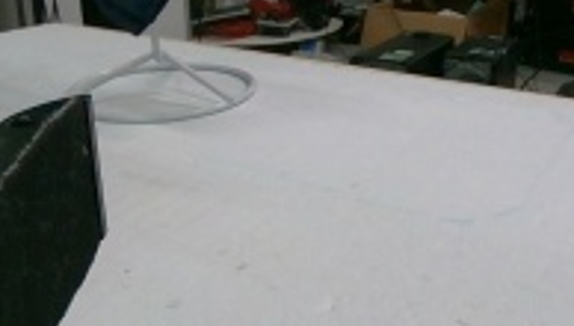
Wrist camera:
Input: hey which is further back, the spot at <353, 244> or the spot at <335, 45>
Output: the spot at <335, 45>
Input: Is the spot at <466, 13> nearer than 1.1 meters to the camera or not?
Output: nope
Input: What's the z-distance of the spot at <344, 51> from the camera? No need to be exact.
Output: 3.1 meters
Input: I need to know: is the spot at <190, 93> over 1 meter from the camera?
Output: nope
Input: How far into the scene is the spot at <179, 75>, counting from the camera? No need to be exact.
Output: 0.5 meters
